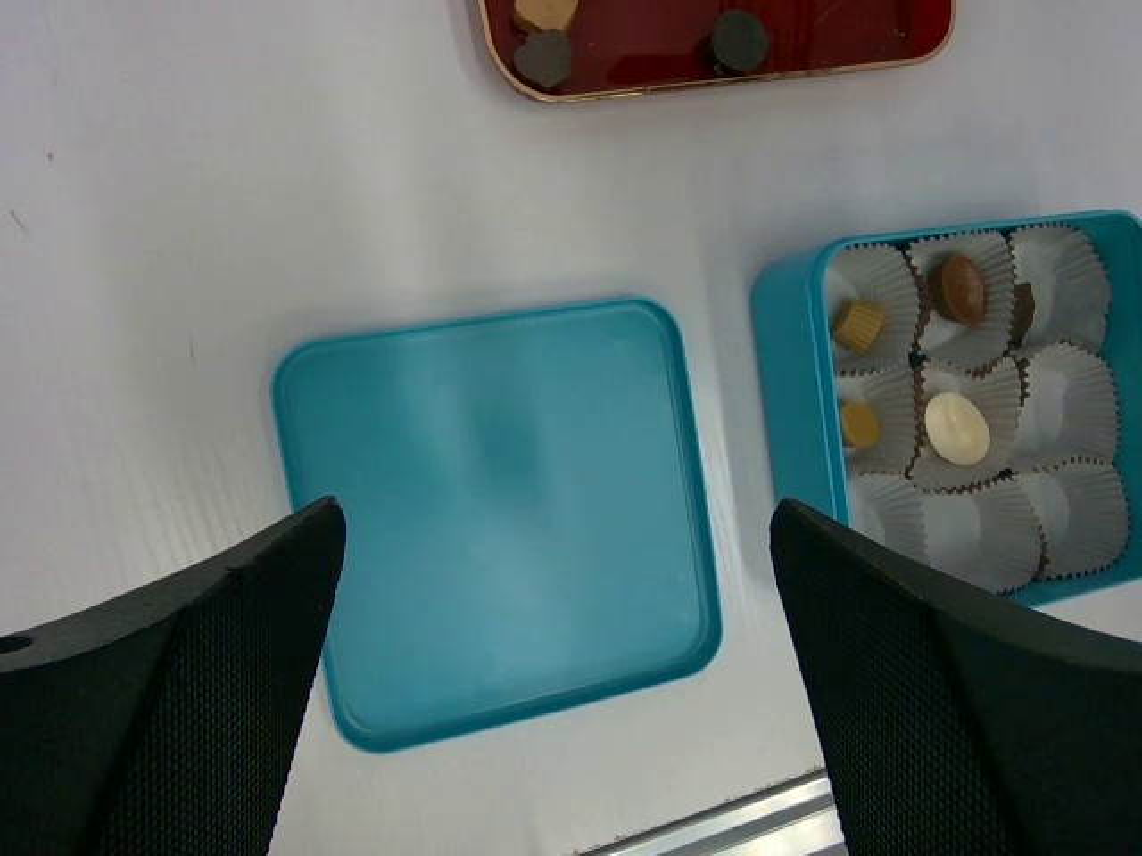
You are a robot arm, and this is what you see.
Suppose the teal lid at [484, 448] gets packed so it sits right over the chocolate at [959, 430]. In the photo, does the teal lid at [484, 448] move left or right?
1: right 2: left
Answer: 1
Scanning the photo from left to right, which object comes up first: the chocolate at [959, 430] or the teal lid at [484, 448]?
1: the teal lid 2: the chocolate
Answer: 1
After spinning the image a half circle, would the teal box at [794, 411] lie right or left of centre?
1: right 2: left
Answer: 2
